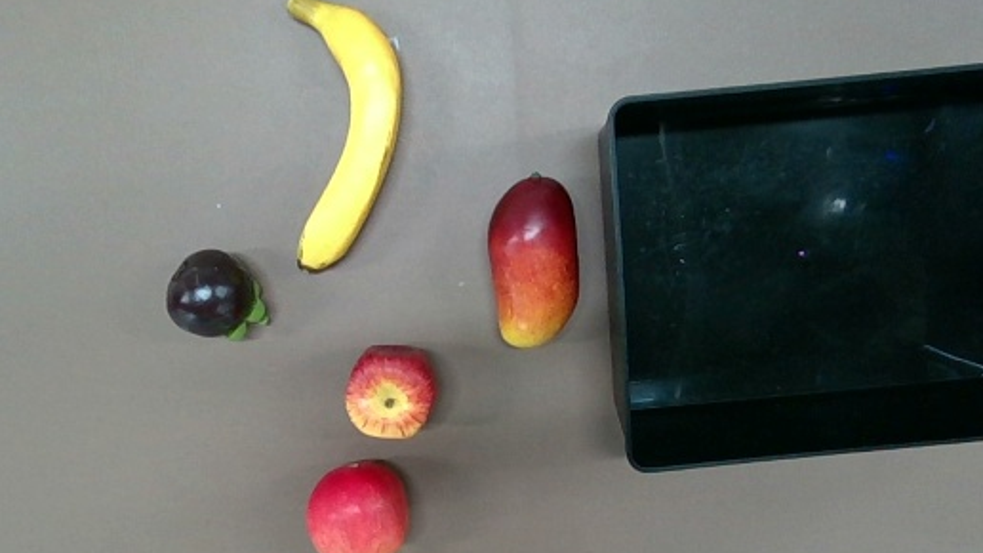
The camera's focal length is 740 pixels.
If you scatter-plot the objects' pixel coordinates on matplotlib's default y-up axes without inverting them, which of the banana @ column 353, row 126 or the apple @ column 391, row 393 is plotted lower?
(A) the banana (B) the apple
A
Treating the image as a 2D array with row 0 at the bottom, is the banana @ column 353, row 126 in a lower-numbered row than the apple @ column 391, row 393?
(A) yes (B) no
B
